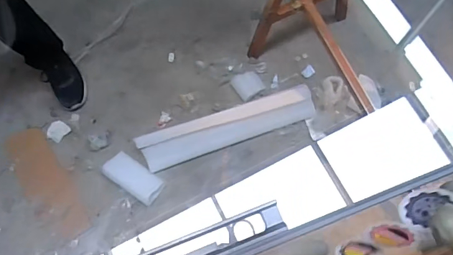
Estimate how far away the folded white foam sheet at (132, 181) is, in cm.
129.8
